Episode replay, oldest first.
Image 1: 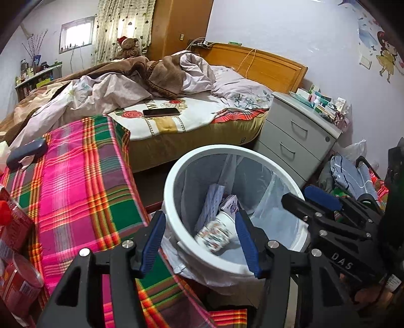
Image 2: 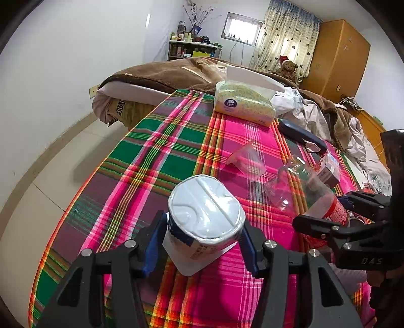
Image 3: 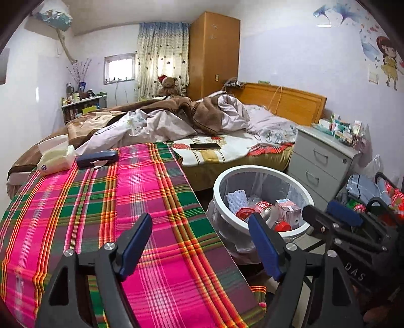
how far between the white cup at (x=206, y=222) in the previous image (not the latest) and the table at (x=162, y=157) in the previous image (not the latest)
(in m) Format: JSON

{"estimate_m": 0.130}

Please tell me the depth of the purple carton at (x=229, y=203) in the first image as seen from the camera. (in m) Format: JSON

{"estimate_m": 0.334}

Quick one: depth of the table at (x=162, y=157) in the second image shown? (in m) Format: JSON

{"estimate_m": 0.191}

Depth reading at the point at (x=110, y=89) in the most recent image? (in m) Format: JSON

{"estimate_m": 2.036}

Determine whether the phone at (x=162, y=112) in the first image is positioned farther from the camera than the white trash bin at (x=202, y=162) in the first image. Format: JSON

{"estimate": true}

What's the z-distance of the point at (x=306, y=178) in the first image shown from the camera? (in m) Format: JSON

{"estimate_m": 0.651}

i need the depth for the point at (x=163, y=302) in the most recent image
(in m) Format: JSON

{"estimate_m": 0.134}

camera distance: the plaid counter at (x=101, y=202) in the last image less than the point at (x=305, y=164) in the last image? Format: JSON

{"estimate": true}

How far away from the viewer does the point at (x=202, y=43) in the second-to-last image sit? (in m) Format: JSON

{"estimate_m": 1.635}

